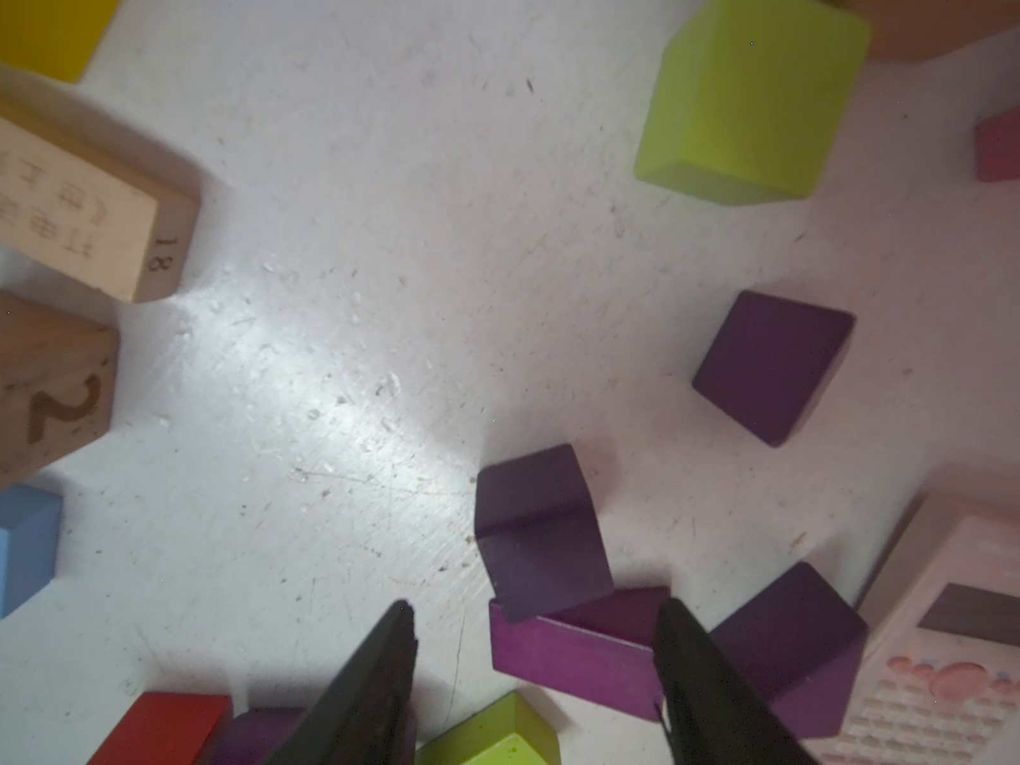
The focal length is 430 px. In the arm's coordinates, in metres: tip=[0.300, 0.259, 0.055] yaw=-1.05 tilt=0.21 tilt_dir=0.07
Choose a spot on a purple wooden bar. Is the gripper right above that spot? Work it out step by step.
Purple wooden bar: at (571, 655)
Spot straight below the gripper: (529, 576)
Offset right in the picture: about 0.016 m
Offset up in the picture: about -0.045 m
Picture right, in the arm's axes = (cos(yaw), sin(yaw)) = (cos(-1.05), sin(-1.05)) = (0.498, -0.867)
Picture up, in the arm's axes = (-sin(yaw), cos(yaw)) = (0.867, 0.498)
Move = offset right * picture right + offset up * picture up = 0.016 * (0.498, -0.867) + (-0.045) * (0.867, 0.498) = (-0.031, -0.036) m
Goal = tip + move = (0.300, 0.259) + (-0.031, -0.036) = (0.269, 0.223) m
Distance to move = sqrt((-0.031)^2 + (-0.036)^2) = 0.048 m
Lined up (within 0.02 m)? 0.048 >= 0.02, so no
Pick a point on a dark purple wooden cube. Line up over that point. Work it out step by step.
Dark purple wooden cube: at (537, 530)
Spot straight below the gripper: (529, 576)
Offset right in the picture: about 0.003 m
Offset up in the picture: about 0.012 m
Picture right, in the arm's axes = (cos(yaw), sin(yaw)) = (cos(-1.05), sin(-1.05)) = (0.498, -0.867)
Picture up, in the arm's axes = (-sin(yaw), cos(yaw)) = (0.867, 0.498)
Move = offset right * picture right + offset up * picture up = 0.003 * (0.498, -0.867) + 0.012 * (0.867, 0.498) = (0.012, 0.003) m
Goal = tip + move = (0.300, 0.259) + (0.012, 0.003) = (0.312, 0.262) m
Distance to move = sqrt(0.012^2 + 0.003^2) = 0.012 m
Lined up already (within 0.02 m)? 0.012 < 0.02, so yes
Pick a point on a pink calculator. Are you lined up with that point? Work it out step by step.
Pink calculator: at (1000, 617)
Spot straight below the gripper: (529, 576)
Offset right in the picture: about 0.165 m
Offset up in the picture: about -0.037 m
Picture right, in the arm's axes = (cos(yaw), sin(yaw)) = (cos(-1.05), sin(-1.05)) = (0.498, -0.867)
Picture up, in the arm's axes = (-sin(yaw), cos(yaw)) = (0.867, 0.498)
Move = offset right * picture right + offset up * picture up = 0.165 * (0.498, -0.867) + (-0.037) * (0.867, 0.498) = (0.050, -0.161) m
Goal = tip + move = (0.300, 0.259) + (0.050, -0.161) = (0.350, 0.098) m
Distance to move = sqrt(0.050^2 + (-0.161)^2) = 0.169 m
Lined up (within 0.02 m)? 0.169 >= 0.02, so no
